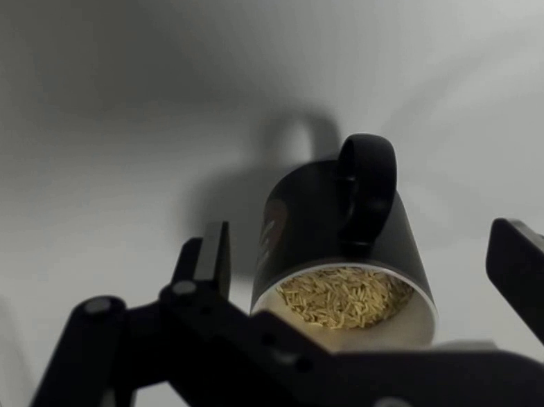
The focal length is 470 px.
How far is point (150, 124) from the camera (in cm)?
27.6
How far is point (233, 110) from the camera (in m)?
0.267
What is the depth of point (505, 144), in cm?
26.3
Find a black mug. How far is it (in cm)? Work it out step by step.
Position in the image: (336, 222)
Edge pixels: (256, 275), (412, 235)
Size in the image = √((412 - 256)² + (275 - 235)²) = 161 px
Real size ≈ 8.0 cm
Distance from the camera = focal length × real size / size in the image = 470 × 8.0 / 161 = 23.4 cm
